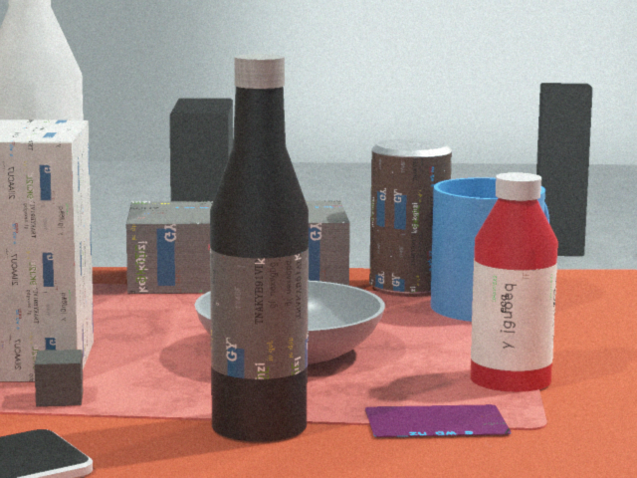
* **the can seen at x=404, y=213-the block seen at x=59, y=377 closer to camera:** The block.
* **camera-nearest of the bottle seen at x=259, y=269 and the surface at x=318, y=189:** The bottle seen at x=259, y=269.
* **depth reading for the surface at x=600, y=395:** 102.7cm.
* **depth to the surface at x=570, y=281:** 132.2cm.
* **depth reading for the surface at x=460, y=207:** 117.7cm.
